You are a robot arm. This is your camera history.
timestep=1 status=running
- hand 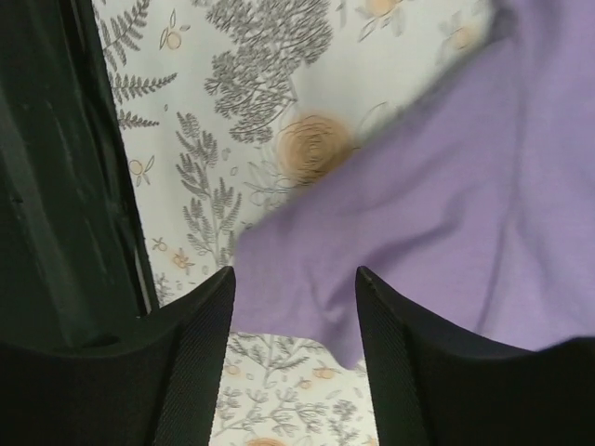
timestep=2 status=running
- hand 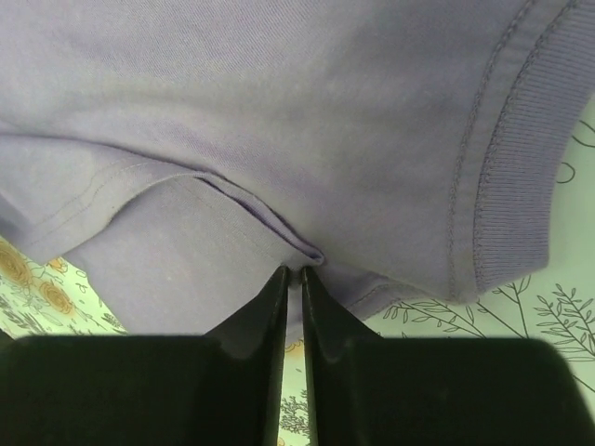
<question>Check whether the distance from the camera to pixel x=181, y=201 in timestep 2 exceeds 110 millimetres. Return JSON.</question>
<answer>{"value": true}</answer>
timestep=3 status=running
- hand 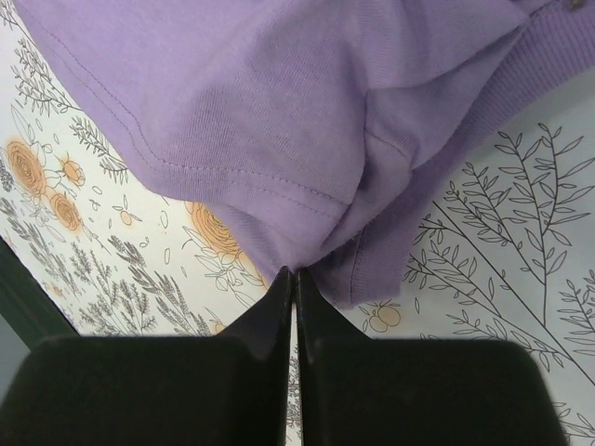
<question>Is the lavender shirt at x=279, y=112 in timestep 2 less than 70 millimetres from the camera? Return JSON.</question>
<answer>{"value": false}</answer>
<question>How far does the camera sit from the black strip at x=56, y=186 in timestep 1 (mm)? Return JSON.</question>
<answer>{"value_mm": 220}</answer>
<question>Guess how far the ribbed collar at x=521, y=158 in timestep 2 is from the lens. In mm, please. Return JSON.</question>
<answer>{"value_mm": 99}</answer>
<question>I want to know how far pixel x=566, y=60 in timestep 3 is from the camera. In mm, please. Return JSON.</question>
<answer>{"value_mm": 90}</answer>
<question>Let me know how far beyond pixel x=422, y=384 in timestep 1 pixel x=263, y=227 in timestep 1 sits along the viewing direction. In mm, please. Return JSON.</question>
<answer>{"value_mm": 150}</answer>
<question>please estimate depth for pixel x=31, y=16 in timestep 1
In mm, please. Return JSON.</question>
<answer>{"value_mm": 182}</answer>
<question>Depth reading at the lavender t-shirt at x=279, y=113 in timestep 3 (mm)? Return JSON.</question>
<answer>{"value_mm": 100}</answer>
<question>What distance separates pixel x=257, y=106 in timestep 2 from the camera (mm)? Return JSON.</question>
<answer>{"value_mm": 118}</answer>
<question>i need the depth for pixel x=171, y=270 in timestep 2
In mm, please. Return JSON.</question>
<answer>{"value_mm": 175}</answer>
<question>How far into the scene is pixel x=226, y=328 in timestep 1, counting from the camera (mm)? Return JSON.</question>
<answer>{"value_mm": 132}</answer>
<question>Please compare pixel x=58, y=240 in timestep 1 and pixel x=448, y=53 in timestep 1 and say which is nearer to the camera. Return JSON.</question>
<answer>{"value": "pixel x=448, y=53 in timestep 1"}</answer>
